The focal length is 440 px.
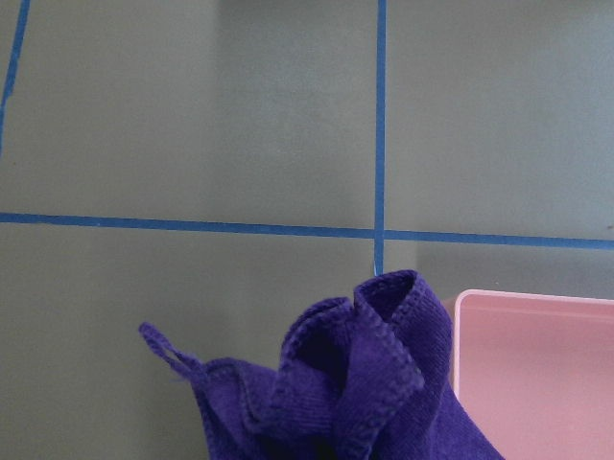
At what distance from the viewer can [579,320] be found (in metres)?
0.47

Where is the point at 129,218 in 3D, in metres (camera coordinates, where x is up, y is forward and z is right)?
(0.011, 0.461, -0.185)

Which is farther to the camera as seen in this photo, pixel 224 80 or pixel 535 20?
pixel 535 20

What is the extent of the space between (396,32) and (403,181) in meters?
0.18

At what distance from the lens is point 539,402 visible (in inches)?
17.75

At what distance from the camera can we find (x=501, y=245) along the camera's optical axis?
0.48 m

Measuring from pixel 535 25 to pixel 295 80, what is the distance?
0.998 ft

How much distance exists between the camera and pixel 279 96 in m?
0.50

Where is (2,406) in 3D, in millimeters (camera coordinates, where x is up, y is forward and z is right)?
(-170, 420, -291)

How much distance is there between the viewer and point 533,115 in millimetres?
514

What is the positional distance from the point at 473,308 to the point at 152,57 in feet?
1.45

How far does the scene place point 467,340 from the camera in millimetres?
457

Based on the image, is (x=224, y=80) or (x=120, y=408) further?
(x=224, y=80)

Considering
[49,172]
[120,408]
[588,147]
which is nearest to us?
[120,408]

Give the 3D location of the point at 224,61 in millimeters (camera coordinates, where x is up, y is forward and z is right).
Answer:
(188, 499, -95)

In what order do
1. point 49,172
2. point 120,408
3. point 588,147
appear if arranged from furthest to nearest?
point 588,147, point 49,172, point 120,408

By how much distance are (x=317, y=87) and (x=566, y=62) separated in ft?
1.00

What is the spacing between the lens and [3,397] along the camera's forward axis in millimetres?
422

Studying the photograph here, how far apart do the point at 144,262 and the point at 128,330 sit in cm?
6.9

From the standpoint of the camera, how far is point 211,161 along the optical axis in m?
0.48

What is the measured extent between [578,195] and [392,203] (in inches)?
8.39

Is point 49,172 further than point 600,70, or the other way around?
point 600,70

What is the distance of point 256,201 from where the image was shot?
1.552ft
